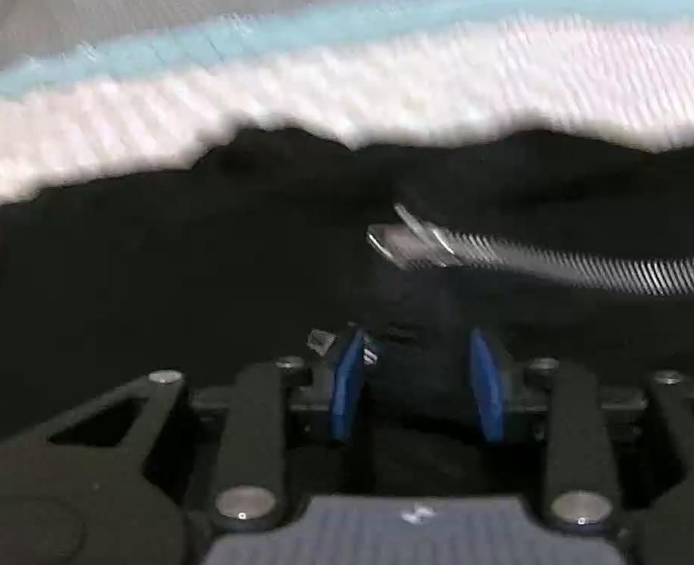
How far does the camera sit from pixel (x=644, y=85)? -> 322mm
how far pixel (x=407, y=31) from pixel (x=641, y=416) -> 471mm
For pixel (x=91, y=143) and pixel (x=685, y=93), which is farther from the camera? -> pixel (x=91, y=143)
